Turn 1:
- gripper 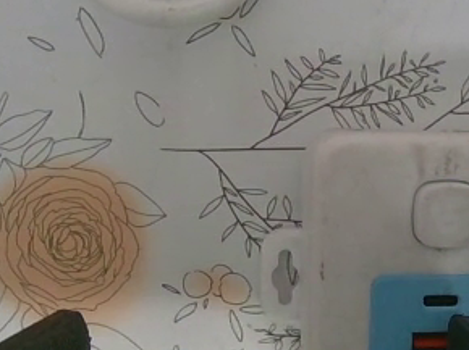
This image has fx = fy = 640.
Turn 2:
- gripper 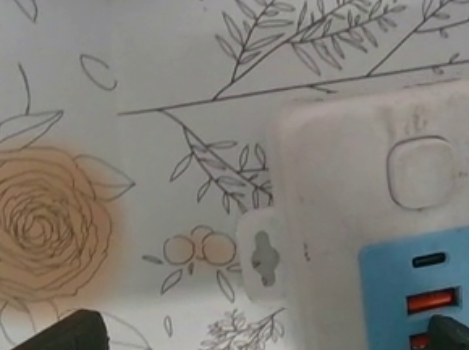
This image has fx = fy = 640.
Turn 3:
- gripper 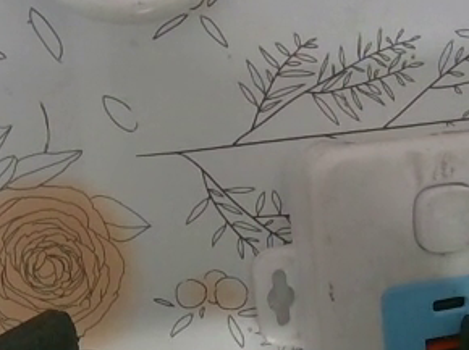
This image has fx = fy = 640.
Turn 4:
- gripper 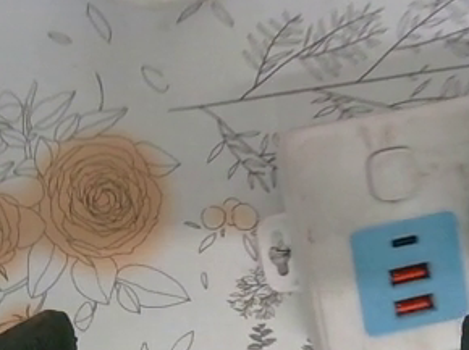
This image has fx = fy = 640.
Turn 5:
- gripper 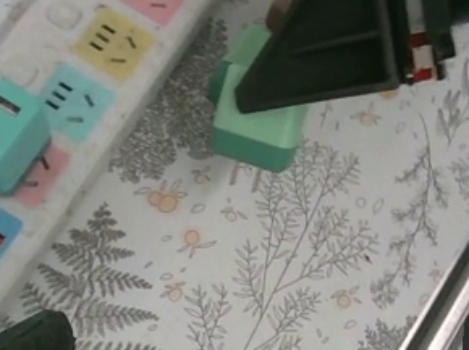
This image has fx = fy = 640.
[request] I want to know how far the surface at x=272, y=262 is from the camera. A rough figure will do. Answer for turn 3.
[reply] Roughly 17 cm from the viewpoint.
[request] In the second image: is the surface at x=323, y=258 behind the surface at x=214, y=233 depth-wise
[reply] No.
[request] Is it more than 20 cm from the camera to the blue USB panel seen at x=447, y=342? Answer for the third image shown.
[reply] No.
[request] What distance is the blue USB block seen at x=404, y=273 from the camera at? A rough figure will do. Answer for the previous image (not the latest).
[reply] Somewhere near 19 cm.
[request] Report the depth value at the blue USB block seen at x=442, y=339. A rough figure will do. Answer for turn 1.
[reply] Close to 14 cm.
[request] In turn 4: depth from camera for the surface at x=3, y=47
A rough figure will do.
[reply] Approximately 21 cm.
